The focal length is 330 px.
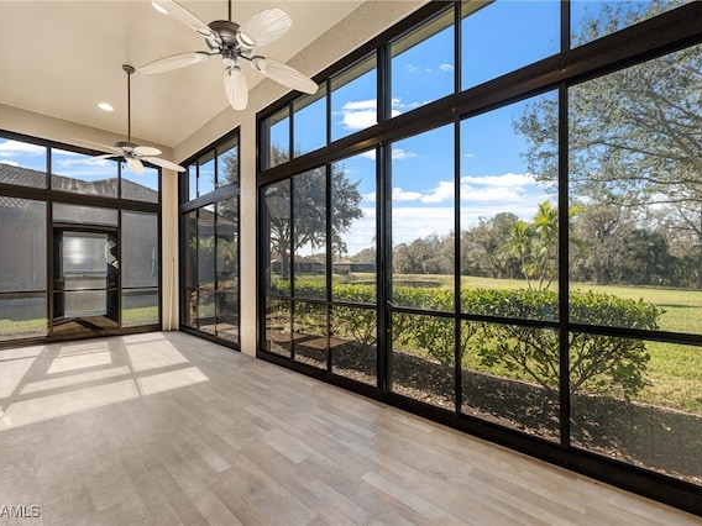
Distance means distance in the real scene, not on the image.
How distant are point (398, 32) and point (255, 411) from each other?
3.80 metres

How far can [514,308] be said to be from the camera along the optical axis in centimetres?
250

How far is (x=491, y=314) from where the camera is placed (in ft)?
8.56

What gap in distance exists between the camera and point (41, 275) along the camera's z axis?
18.7ft

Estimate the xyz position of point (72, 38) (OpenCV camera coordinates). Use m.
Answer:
(-3.18, -2.56, 3.78)

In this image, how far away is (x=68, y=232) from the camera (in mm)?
6007

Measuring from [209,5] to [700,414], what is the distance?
5.01 meters

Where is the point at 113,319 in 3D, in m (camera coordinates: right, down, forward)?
(-4.66, 1.10, 6.48)

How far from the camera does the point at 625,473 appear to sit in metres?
2.02

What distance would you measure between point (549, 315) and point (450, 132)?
5.45 ft

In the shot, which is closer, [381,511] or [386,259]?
[381,511]

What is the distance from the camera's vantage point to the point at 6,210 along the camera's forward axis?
5446 mm

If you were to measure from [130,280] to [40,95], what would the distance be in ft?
11.0

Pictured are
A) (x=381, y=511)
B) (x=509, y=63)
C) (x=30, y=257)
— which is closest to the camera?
(x=381, y=511)

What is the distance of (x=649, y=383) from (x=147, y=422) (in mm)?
3689

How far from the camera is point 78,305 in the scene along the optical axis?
6.12 meters

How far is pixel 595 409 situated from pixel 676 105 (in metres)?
1.91

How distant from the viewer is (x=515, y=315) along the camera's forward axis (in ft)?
8.19

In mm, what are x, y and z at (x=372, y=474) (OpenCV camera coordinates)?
(137, 1351, 2116)

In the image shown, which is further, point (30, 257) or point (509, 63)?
point (30, 257)

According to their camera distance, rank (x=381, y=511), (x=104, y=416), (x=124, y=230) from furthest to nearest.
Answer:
1. (x=124, y=230)
2. (x=104, y=416)
3. (x=381, y=511)

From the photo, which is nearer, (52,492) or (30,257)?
(52,492)

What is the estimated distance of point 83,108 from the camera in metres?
5.44
